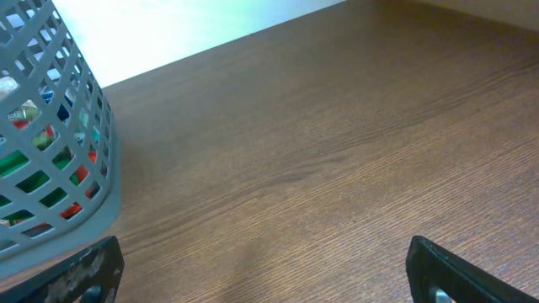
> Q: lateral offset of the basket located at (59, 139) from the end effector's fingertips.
Left: 17.2 cm
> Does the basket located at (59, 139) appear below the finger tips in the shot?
No
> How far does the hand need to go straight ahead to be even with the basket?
13.4 cm
